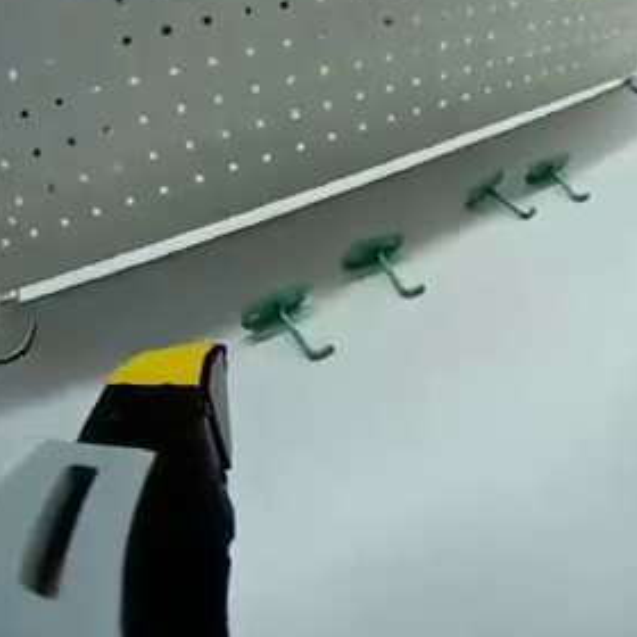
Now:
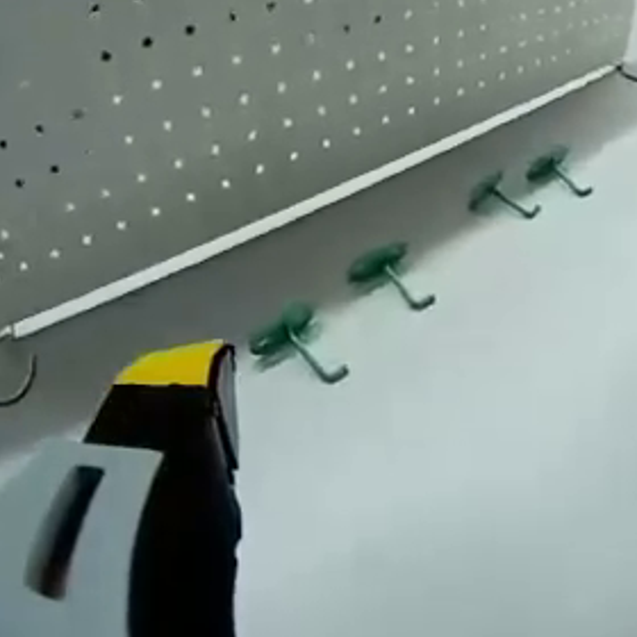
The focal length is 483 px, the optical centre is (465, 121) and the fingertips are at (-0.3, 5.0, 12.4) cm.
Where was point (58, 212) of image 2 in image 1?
[71, 183]
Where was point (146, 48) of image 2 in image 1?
[165, 36]
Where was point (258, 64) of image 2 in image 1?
[269, 57]
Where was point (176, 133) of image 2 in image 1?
[188, 116]
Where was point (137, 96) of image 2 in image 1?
[154, 79]
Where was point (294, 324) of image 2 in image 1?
[286, 304]
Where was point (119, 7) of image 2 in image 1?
out of view
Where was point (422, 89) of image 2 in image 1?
[427, 91]
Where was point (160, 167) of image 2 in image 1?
[171, 147]
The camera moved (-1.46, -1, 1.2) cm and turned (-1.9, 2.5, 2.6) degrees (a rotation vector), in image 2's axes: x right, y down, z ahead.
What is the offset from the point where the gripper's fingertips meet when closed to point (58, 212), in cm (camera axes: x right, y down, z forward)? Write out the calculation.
In image 1: (71, 183)
Lens distortion: too large to triangulate
Depth ≈ 20.3 cm
Right of the camera ≈ -23.9 cm
Down from the camera ≈ 5.4 cm
From the fingertips = (right, down, depth) − fingertips = (-23.9, 5.4, 20.3) − (-0.3, 5.0, 12.4) = (-23.6, 0.4, 7.9) cm
Would closing now pinch that exact spot? no
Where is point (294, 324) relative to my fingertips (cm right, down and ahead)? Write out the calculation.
In image 1: (286, 304)
Lens distortion: too large to triangulate
Depth ≈ 23.8 cm
Right of the camera ≈ -9.5 cm
Down from the camera ≈ 11.2 cm
From the fingertips = (right, down, depth) − fingertips = (-9.5, 11.2, 23.8) − (-0.3, 5.0, 12.4) = (-9.2, 6.2, 11.4) cm
Would closing now pinch that exact spot? no
